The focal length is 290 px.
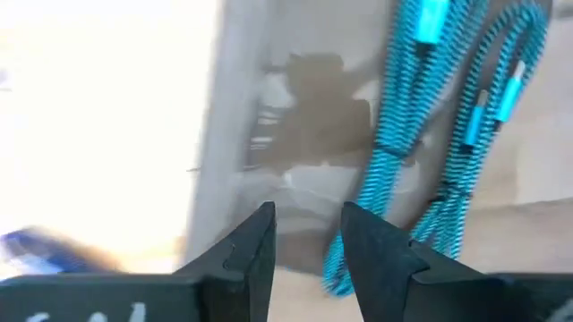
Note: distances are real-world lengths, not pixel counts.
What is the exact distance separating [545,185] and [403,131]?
85 mm

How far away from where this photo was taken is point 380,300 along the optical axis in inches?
2.92

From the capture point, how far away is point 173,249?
7.26 inches

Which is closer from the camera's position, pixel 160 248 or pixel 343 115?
pixel 343 115

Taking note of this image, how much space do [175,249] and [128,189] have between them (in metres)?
0.047

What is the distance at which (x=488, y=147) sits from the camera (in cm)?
14.8

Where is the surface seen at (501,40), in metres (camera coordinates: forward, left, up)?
(0.129, -0.098, 0.054)

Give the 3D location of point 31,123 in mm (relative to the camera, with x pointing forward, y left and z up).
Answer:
(170, 149, 23)

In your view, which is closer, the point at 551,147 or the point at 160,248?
the point at 551,147

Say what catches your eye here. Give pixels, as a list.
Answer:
- teal cables [462, 159]

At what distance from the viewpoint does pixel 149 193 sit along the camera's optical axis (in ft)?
0.574

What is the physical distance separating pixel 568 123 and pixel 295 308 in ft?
0.593

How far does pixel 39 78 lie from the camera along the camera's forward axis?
0.161m

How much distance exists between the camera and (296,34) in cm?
14.3

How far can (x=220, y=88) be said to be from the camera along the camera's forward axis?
0.505ft

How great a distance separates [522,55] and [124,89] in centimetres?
19.7

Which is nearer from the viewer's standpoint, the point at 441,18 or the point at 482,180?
the point at 441,18

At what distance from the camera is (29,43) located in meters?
0.157
